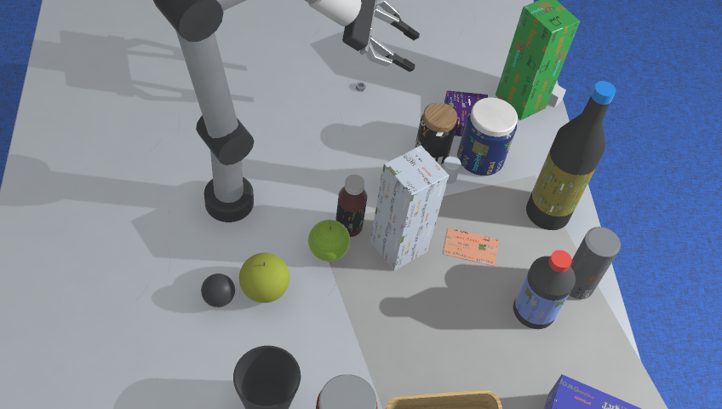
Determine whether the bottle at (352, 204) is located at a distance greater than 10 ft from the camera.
no

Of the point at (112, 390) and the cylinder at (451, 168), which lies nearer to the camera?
point at (112, 390)

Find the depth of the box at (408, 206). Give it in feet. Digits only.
3.9

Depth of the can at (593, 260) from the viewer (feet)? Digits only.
4.0

